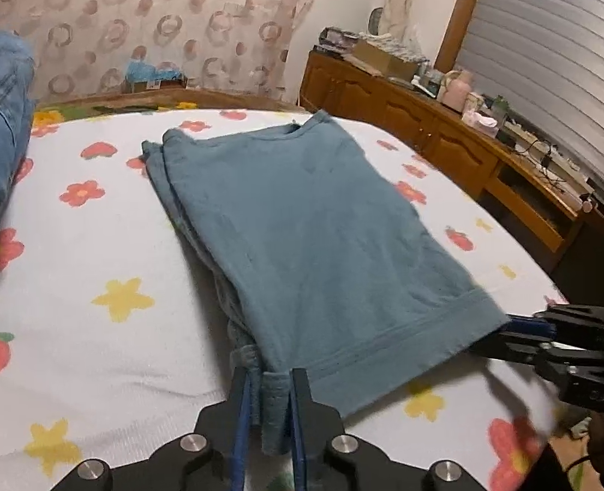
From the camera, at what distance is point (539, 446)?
146 millimetres

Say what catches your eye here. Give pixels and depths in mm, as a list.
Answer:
- teal pants [311,236]: 219 mm

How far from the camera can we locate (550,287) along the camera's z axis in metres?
0.31

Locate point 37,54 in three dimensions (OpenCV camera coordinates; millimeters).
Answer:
(-1386, -1145, 1201)

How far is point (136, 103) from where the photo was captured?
3.670 feet

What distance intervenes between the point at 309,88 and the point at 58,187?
2.14 meters

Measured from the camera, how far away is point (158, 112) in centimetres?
35.8

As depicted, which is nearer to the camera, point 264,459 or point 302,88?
point 264,459

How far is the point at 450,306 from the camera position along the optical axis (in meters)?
0.19

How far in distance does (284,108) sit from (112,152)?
52.52 inches

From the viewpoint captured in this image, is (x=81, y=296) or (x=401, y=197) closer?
(x=81, y=296)

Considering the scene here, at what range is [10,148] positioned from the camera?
132mm

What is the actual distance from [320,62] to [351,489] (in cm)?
226.4

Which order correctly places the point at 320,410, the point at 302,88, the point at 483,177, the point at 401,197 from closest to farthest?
the point at 320,410 → the point at 401,197 → the point at 483,177 → the point at 302,88

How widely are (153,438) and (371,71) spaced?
194.7 centimetres

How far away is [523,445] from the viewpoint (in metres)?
0.14

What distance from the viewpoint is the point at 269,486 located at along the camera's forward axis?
103 mm

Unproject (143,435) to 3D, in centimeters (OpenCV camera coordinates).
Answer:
(-6.0, 7.1, 10.3)
